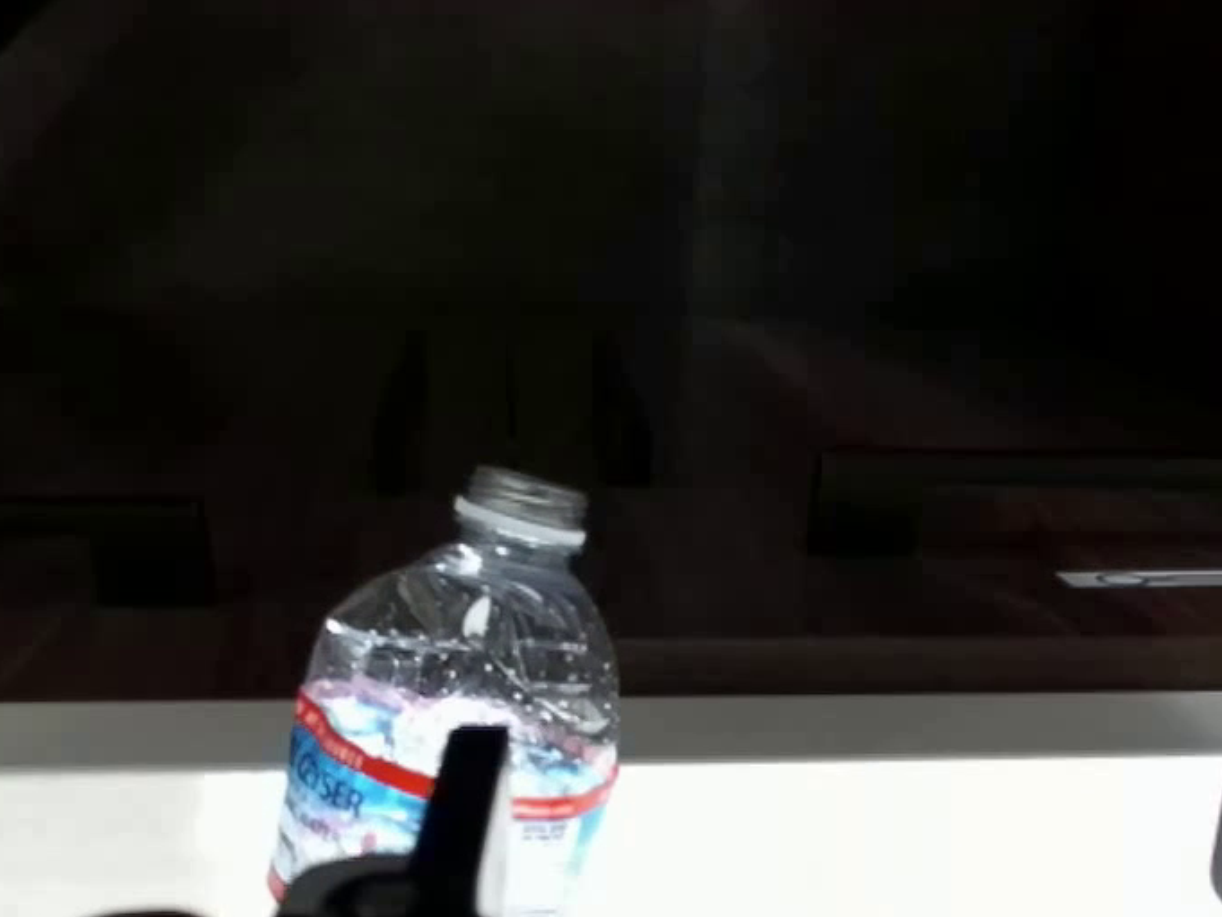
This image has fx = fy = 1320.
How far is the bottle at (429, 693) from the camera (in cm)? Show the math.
Physical size ≈ 6.7 cm
Edges: (307, 668), (618, 733)
Apparent size = √((618 − 307)² + (733 − 668)²) = 318 px
Depth = focal length × physical size / apparent size = 1320 × 6.7 / 318 = 27.8 cm
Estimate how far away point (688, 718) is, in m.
0.343
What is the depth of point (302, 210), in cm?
109.9
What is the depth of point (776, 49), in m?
1.084
